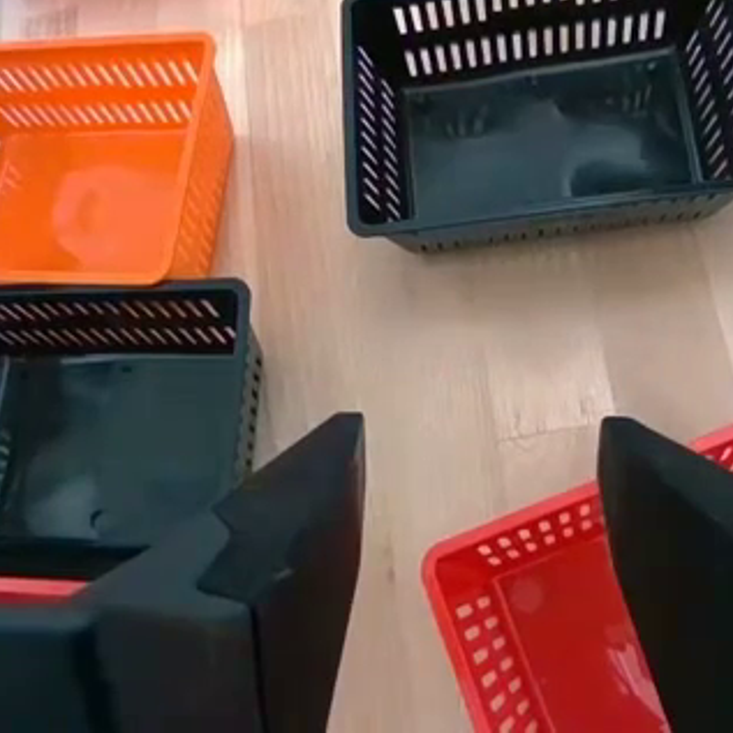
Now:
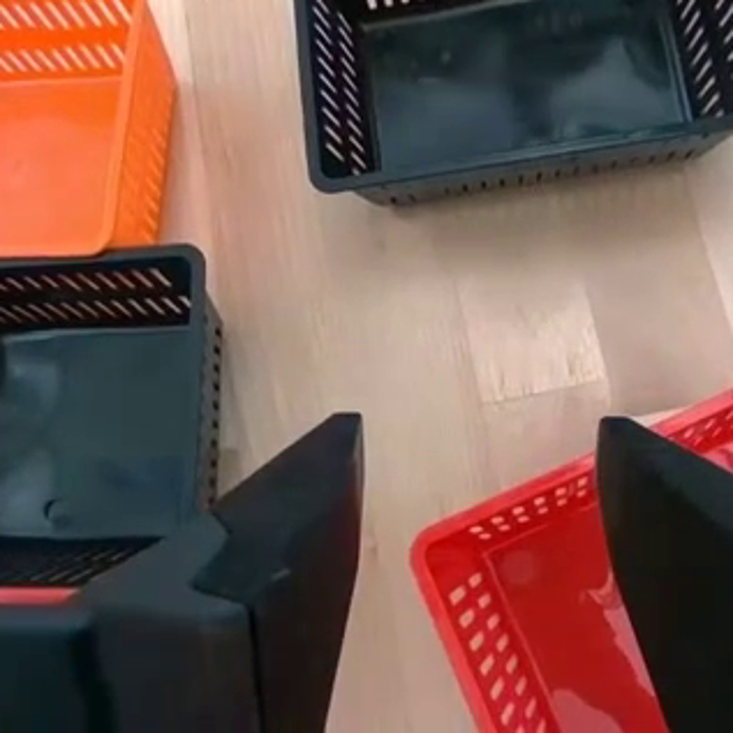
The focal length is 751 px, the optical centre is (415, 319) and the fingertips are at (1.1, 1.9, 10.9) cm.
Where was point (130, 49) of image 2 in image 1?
[195, 107]
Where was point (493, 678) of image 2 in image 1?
[494, 692]
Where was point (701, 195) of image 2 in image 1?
[710, 252]
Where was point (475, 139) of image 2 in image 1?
[500, 194]
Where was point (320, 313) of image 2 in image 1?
[352, 349]
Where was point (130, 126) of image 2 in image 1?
[191, 173]
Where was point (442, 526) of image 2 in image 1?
[451, 541]
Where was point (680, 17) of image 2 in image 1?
[694, 90]
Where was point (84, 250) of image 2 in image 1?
[143, 280]
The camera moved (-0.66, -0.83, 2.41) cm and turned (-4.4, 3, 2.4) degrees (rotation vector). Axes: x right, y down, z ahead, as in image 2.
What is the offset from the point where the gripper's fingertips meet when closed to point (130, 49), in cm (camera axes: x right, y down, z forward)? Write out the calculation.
In image 1: (195, 107)
Lens distortion: small
Corrected for the turn = (195, 107) rotated by (4.4, -3, -2.4) degrees = (135, 50)
Parallax in x = 135 - 130 = 5 px, too small to triangulate
Depth ≈ 27.8 cm
Right of the camera = (x - centre x) · depth / focal length = (130 - 415) · 27.8 / 751 = -10.5 cm
Down from the camera = (y - centre y) · depth / focal length = (49 - 319) · 27.8 / 751 = -10.0 cm
From the fingertips = (right, down, depth) - fingertips = (-10.5, -10.0, 27.8) - (1.1, 1.9, 10.9) = (-11.6, -11.9, 16.9) cm
Between the fingers? no
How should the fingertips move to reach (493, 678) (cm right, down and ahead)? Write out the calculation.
In image 1: (494, 692)
Lens distortion: small
Corrected for the turn = (494, 692) rotated by (4.4, -3, -2.4) degrees = (466, 618)
Parallax in y = 618 - 678 = -60 px
Pixels from centre = 618 - 319 = 299 px
Depth = (focal length · move down - pixels from centre · move ahead) / parallax = (751 · (-0.83) - 299 · 2.41) / (-60) = (-623.33 - 720.59) / (-60) = -1343.92 / (-60) = 22.4 cm
Right of the camera = (x - centre x) · depth / focal length = (493 - 415) · 22.4 / 751 = 2.3 cm
Down from the camera = (y - centre y) · depth / focal length = (678 - 319) · 22.4 / 751 = 10.7 cm
From the fingertips = (right, down, depth) - fingertips = (2.3, 10.7, 22.4) - (1.1, 1.9, 10.9) = (1.2, 8.8, 11.5) cm
Between the fingers? no
